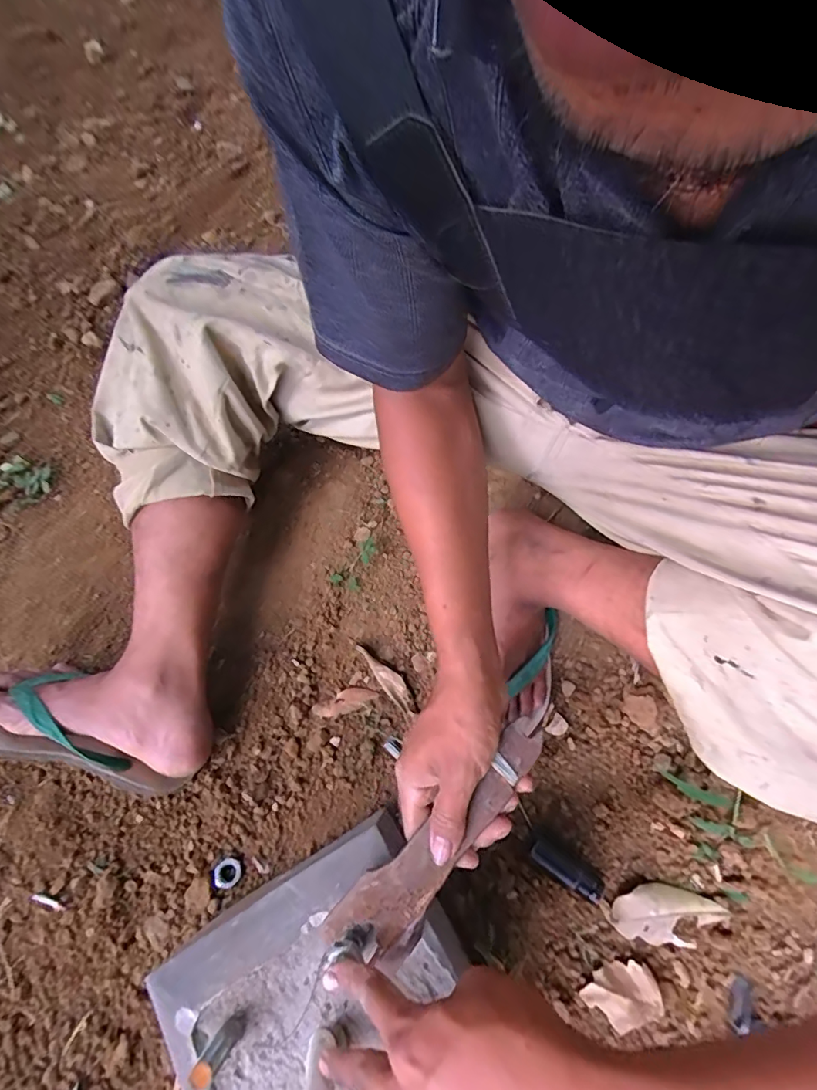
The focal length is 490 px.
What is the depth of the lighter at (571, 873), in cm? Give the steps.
Opposite edges: (530, 841), (604, 893)
Real span parallel to the image plane ≈ 8.9 cm
Span in pixels = sqrt((604 - 530)^2 + (893 - 841)^2) = 90 px
Depth = focal length * real span / span in pixels = 490 * 8.9 / 90 = 48.5 cm
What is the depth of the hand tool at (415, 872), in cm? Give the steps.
Opposite edges: (543, 732), (323, 970)
Real span parallel to the image plane ≈ 23.2 cm
Span in pixels = sqrt((543 - 323)^2 + (970 - 732)^2) = 324 px
Depth = focal length * real span / span in pixels = 490 * 23.2 / 324 = 35.1 cm
